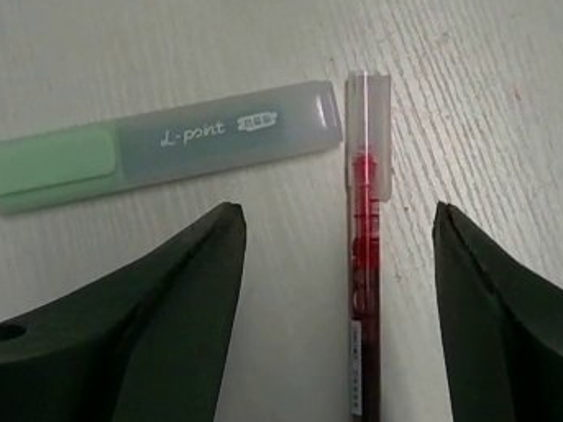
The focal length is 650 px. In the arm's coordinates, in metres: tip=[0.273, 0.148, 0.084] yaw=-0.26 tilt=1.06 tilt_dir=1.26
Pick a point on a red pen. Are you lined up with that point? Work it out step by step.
Red pen: at (361, 321)
Going straight down, the gripper lands at: (330, 233)
Offset right in the picture ≈ 0.011 m
Offset up in the picture ≈ -0.028 m
Picture right, in the arm's axes = (cos(yaw), sin(yaw)) = (cos(-0.26), sin(-0.26)) = (0.966, -0.257)
Picture up, in the arm's axes = (-sin(yaw), cos(yaw)) = (0.257, 0.966)
Move = offset right × picture right + offset up × picture up = 0.011 × (0.966, -0.257) + (-0.028) × (0.257, 0.966) = (0.003, -0.030) m
Target = tip + move = (0.273, 0.148) + (0.003, -0.030) = (0.276, 0.118) m
Length of the move = √(0.003² + (-0.030)²) = 0.030 m
Lined up (within 0.02 m)? 0.030 ≥ 0.02, so no
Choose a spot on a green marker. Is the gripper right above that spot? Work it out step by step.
Green marker: at (160, 148)
Going straight down, the gripper lands at: (330, 233)
Offset right in the picture ≈ -0.057 m
Offset up in the picture ≈ 0.027 m
Picture right, in the arm's axes = (cos(yaw), sin(yaw)) = (cos(-0.26), sin(-0.26)) = (0.966, -0.257)
Picture up, in the arm's axes = (-sin(yaw), cos(yaw)) = (0.257, 0.966)
Move = offset right × picture right + offset up × picture up = -0.057 × (0.966, -0.257) + 0.027 × (0.257, 0.966) = (-0.048, 0.041) m
Target = tip + move = (0.273, 0.148) + (-0.048, 0.041) = (0.225, 0.189) m
Length of the move = √((-0.048)² + 0.041²) = 0.063 m
Lined up (within 0.02 m)? 0.063 ≥ 0.02, so no
